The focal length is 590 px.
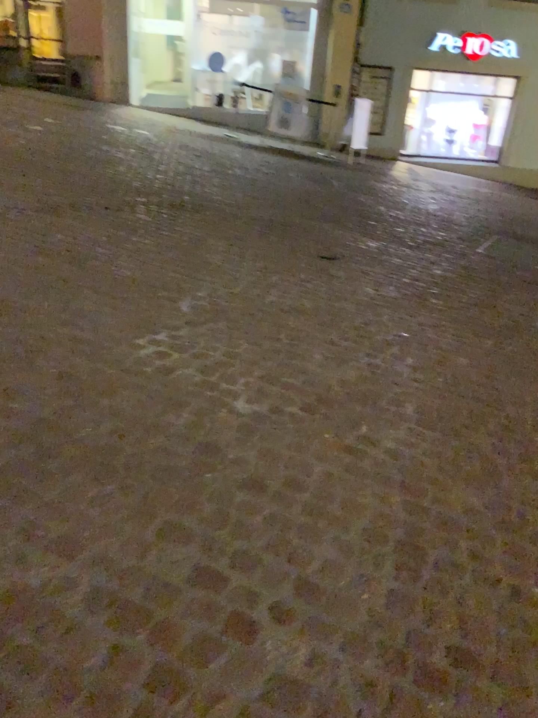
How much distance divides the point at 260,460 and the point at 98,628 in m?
0.84

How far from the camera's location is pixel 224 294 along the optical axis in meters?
3.54

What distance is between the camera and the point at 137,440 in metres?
2.08

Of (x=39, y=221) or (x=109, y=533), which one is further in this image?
(x=39, y=221)

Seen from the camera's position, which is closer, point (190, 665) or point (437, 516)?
point (190, 665)

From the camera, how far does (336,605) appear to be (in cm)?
157

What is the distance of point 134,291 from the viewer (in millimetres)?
3338

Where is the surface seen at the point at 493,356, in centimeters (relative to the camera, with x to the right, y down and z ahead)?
(129, 3, 339)

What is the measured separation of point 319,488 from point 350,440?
35 centimetres

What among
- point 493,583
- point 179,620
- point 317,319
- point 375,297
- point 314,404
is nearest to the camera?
point 179,620

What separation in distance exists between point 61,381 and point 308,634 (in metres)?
1.39

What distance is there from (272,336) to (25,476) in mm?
1553

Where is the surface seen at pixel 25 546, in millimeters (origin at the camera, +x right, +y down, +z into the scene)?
(-652, 526, 1593)

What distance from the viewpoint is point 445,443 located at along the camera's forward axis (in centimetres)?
241

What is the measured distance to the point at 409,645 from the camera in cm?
150

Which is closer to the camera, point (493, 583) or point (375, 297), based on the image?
point (493, 583)

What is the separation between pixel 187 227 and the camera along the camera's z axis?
4.75 metres

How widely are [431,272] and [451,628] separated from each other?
3694 mm

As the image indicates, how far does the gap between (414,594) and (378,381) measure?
51.0 inches

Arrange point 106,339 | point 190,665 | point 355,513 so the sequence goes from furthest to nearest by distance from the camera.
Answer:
point 106,339 > point 355,513 > point 190,665

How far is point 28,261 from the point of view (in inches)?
138

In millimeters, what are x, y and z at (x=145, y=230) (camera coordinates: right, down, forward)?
(-922, -913, 4469)

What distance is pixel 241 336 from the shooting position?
9.93 feet
